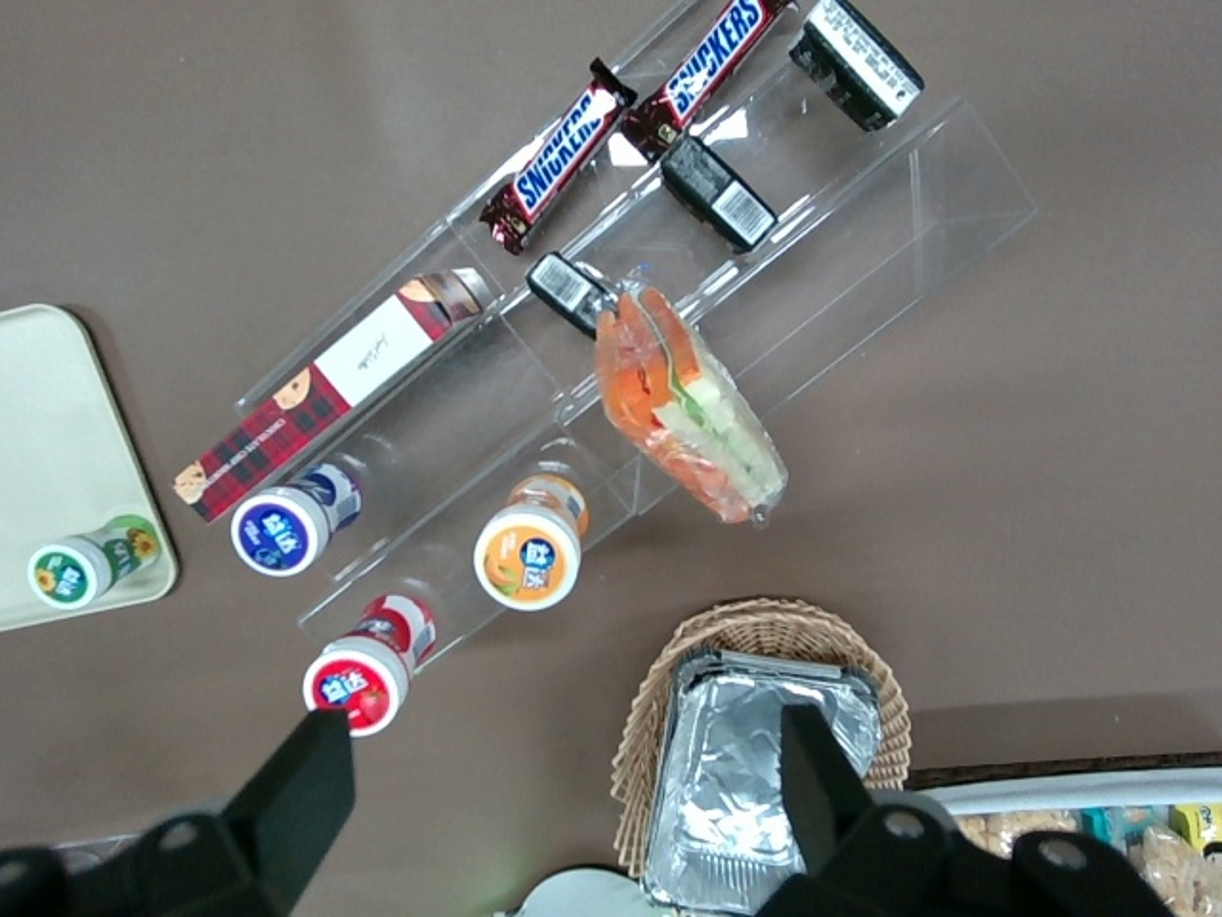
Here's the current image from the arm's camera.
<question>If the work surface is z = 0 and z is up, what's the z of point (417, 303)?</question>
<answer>approximately 10.8 cm</answer>
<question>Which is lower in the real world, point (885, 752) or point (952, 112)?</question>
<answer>point (952, 112)</answer>
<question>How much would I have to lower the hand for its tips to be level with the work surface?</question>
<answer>approximately 44.7 cm</answer>
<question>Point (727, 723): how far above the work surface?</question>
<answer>approximately 5.5 cm</answer>
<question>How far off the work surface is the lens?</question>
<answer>approximately 58.4 cm</answer>
